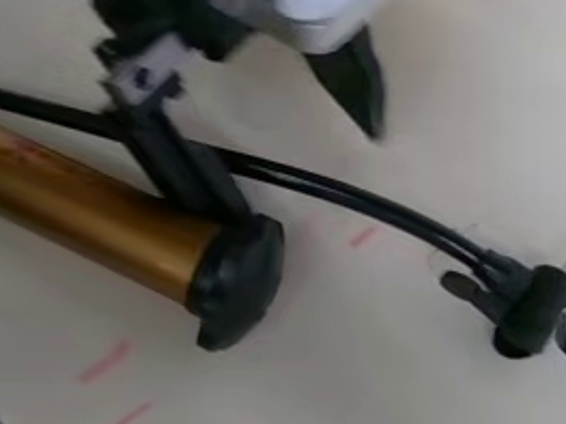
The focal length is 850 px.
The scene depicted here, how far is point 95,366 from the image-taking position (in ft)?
0.857

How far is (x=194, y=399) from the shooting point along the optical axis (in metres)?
0.258

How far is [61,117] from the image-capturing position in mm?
303

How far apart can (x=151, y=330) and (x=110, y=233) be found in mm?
35

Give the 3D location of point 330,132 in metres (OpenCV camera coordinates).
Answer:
(0.016, -0.028, 0.308)

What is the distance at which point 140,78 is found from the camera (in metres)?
0.241

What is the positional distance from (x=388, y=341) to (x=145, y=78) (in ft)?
0.364

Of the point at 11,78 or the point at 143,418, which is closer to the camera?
the point at 143,418

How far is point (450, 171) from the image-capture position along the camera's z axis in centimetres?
30.3

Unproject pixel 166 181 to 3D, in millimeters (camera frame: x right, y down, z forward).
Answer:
(-36, -9, 258)

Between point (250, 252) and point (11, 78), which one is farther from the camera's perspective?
point (11, 78)

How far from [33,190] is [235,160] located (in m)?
0.069

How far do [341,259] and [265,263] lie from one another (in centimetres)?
3.7

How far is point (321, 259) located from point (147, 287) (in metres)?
0.059

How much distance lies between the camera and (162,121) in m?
0.250

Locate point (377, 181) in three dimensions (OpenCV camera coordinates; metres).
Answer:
(0.032, -0.010, 0.299)

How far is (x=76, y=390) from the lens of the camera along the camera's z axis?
0.257 m

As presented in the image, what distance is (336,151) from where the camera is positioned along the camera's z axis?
30.4cm

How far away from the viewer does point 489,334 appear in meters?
0.272

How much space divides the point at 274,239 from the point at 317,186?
0.115 ft
